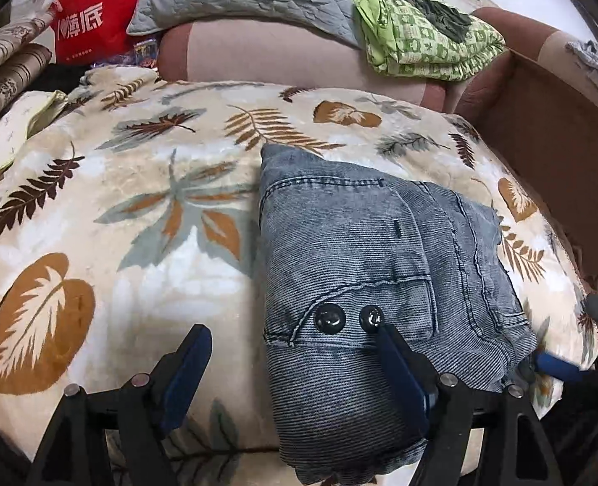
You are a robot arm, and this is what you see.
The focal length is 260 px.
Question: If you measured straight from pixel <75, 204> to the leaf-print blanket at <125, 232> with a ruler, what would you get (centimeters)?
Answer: 8.8 cm.

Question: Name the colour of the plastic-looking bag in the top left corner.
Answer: Red

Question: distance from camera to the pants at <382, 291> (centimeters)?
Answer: 12.5 cm.

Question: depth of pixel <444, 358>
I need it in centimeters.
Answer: 10.8 cm.

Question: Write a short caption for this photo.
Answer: Folded clothing on a patterned bed

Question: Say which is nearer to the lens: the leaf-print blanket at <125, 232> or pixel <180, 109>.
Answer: The leaf-print blanket at <125, 232>.

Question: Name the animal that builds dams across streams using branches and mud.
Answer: Beaver

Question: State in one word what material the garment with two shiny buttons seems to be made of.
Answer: Denim

